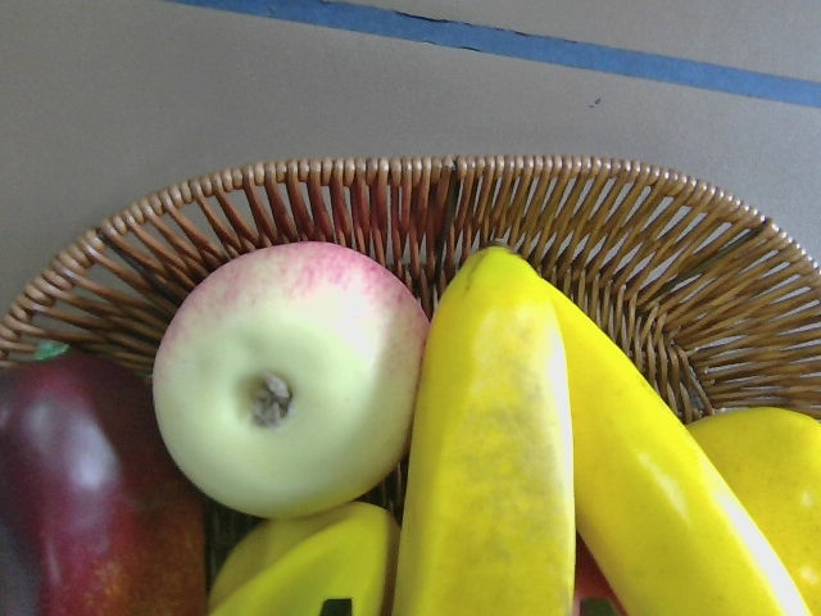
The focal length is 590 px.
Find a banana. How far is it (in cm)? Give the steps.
Pixel: (489, 526)
Edges: (413, 429), (571, 439)
Size in pixels = sqrt((571 - 413)^2 + (439 - 429)^2) = 158 px
True size: about 3.7 cm
Depth = focal length * true size / size in pixels = 590 * 3.7 / 158 = 13.8 cm
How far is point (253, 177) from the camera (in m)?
0.18
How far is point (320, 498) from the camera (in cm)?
15.4
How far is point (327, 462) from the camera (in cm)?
15.0
